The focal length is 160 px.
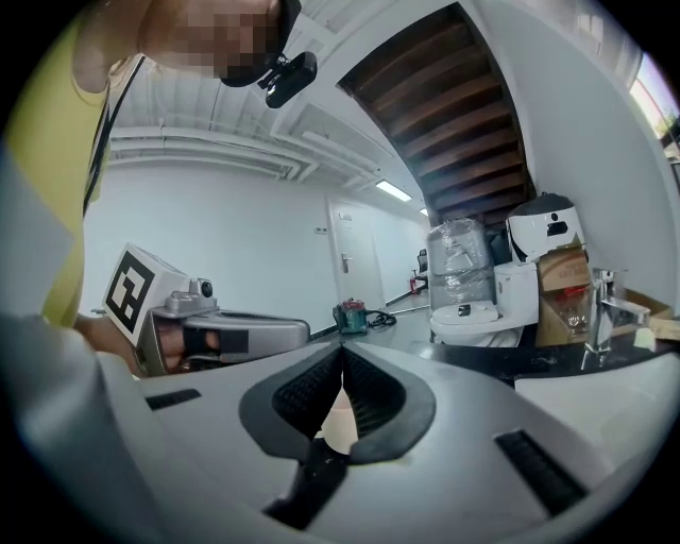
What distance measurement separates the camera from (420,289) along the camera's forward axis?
14.086ft

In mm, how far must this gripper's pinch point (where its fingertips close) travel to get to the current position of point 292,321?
60

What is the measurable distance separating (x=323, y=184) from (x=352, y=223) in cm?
85.8

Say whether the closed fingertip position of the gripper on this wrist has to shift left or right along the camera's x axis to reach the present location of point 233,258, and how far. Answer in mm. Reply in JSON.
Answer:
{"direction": "left", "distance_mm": 1176}

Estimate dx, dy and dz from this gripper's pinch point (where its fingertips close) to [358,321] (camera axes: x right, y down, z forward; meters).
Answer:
(0.216, 0.691, 1.963)

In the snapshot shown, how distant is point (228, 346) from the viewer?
108 millimetres

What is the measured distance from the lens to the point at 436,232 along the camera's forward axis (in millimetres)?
1291

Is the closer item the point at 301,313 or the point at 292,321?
the point at 292,321

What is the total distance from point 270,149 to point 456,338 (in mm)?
2393

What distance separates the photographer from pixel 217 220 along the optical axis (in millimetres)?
1448

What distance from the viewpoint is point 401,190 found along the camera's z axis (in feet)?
9.748

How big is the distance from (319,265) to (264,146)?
165.3cm

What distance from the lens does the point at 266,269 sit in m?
1.769

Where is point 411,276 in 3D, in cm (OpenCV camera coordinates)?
(191.4, 30.7, 425.3)

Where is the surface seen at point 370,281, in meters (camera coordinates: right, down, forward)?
(0.519, 0.289, 3.004)

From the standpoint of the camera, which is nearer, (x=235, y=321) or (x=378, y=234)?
(x=235, y=321)

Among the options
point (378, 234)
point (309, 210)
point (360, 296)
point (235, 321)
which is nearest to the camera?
point (235, 321)

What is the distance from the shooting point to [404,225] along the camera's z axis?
4.343 meters

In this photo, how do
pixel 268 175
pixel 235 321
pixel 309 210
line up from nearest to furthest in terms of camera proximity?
pixel 235 321 → pixel 268 175 → pixel 309 210

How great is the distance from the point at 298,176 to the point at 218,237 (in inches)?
54.44

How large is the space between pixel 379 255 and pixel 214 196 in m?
2.984

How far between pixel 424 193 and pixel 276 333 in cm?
225.1

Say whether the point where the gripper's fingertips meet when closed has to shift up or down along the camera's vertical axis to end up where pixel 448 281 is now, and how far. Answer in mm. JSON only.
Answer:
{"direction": "down", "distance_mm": 78}

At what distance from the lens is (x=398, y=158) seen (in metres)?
2.177

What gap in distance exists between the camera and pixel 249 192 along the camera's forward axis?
5.620 ft

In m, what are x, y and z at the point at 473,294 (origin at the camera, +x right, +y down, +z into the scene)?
(1.052, 0.235, 1.075)

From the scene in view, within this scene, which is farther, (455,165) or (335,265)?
(335,265)
